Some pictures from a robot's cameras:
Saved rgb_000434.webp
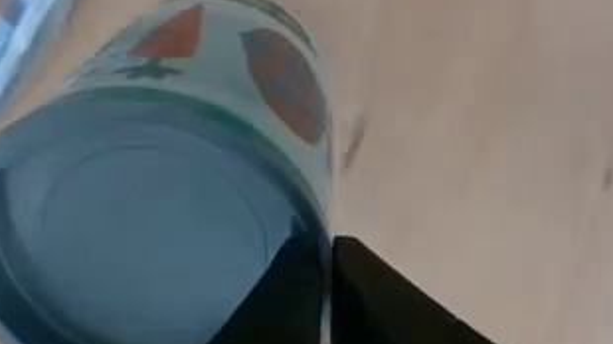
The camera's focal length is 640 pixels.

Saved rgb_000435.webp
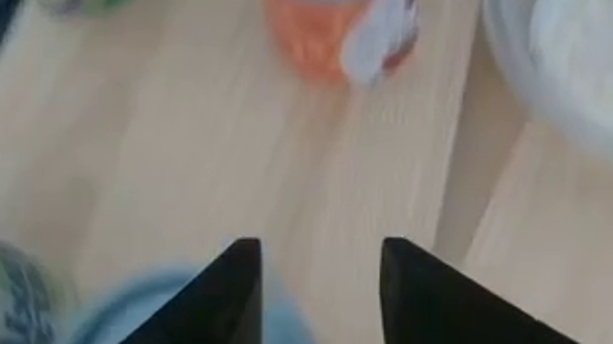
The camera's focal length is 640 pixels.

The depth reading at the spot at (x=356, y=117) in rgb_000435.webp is 10 in.
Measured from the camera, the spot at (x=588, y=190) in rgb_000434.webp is 9 in away.
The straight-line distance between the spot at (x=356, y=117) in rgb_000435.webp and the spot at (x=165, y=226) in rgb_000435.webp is 3 in.
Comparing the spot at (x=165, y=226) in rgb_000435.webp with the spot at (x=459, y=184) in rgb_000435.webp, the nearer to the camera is the spot at (x=165, y=226) in rgb_000435.webp.
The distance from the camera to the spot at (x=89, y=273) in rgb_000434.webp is 5 in.
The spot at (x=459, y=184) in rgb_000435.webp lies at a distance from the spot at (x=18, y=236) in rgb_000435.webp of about 7 in.
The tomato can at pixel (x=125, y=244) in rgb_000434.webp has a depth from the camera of 5 in.
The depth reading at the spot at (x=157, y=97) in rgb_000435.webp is 10 in.
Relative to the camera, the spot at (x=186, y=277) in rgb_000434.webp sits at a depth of 5 in.
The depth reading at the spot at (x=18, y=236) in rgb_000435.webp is 9 in.
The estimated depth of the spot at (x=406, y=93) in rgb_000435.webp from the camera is 10 in.
